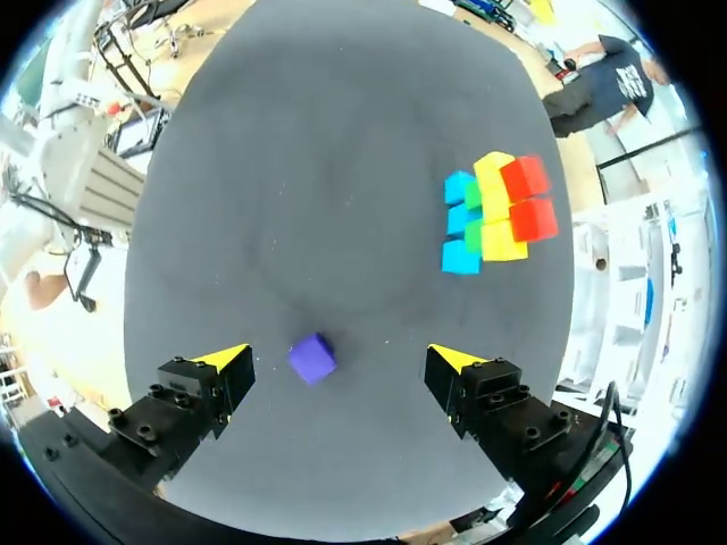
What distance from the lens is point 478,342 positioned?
24.8 centimetres

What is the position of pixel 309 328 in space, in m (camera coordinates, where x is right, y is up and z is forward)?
(-0.035, -0.060, 0.215)

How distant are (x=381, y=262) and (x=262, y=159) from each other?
0.521 ft

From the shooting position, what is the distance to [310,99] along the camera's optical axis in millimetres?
230

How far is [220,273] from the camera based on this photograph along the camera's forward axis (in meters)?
0.204

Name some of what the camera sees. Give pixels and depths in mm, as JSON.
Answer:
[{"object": "purple cube", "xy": [311, 358], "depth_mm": 184}]

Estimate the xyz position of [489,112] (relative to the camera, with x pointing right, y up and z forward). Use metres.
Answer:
(0.228, 0.244, 0.280)

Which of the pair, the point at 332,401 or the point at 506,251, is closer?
the point at 506,251

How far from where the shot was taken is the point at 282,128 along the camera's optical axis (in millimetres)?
222

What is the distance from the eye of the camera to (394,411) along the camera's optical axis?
22.5 cm

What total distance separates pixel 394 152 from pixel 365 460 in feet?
1.187

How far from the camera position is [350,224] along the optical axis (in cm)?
22.8

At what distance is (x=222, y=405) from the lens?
0.069 m

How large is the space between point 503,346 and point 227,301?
1.086 ft

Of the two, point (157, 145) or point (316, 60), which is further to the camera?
point (316, 60)

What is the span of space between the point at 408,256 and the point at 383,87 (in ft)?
0.727

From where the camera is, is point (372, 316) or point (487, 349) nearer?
point (372, 316)

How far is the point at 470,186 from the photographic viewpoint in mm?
209
